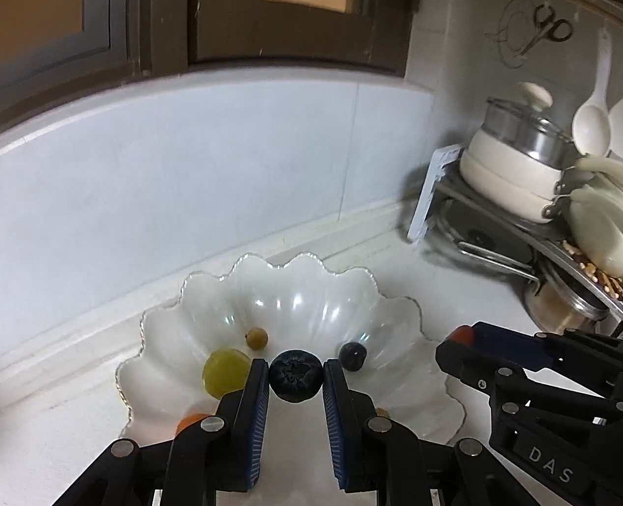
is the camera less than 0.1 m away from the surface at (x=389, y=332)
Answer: No
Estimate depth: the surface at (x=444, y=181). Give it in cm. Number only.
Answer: 40.5
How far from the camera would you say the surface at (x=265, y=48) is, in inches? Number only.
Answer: 11.2
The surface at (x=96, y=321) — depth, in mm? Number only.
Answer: 248
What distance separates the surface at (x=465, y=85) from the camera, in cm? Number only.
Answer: 44.2
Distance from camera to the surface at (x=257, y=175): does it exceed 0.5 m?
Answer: No
